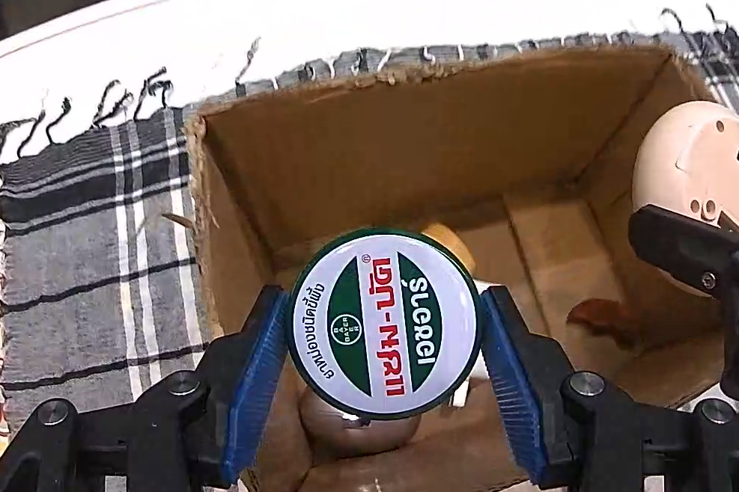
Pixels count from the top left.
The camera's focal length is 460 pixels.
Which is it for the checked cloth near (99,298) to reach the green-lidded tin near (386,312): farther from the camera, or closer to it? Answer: closer
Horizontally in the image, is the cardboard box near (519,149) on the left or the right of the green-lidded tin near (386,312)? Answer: right
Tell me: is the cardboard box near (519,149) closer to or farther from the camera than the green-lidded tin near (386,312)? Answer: farther
